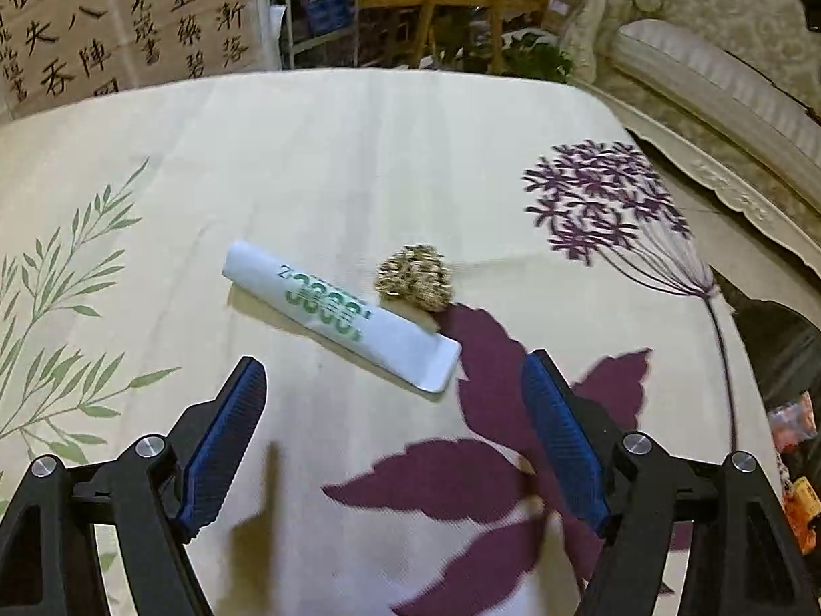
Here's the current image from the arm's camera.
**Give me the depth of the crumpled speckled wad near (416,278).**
0.152 m or so.

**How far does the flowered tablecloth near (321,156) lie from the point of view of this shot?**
About 0.221 m from the camera.

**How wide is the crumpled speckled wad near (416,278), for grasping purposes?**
I'd estimate 0.028 m.

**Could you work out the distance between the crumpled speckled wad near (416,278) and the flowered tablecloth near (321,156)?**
Somewhere around 0.106 m.

